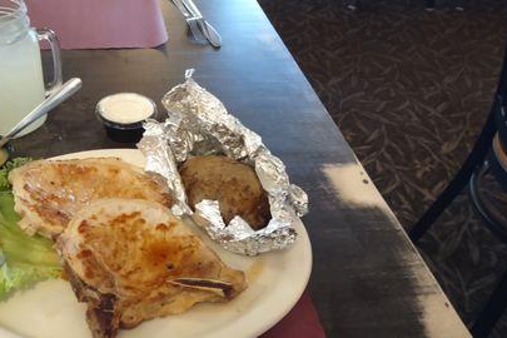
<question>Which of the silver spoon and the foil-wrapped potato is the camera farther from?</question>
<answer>The silver spoon.</answer>
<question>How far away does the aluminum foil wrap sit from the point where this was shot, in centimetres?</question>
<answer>66.5cm.</answer>
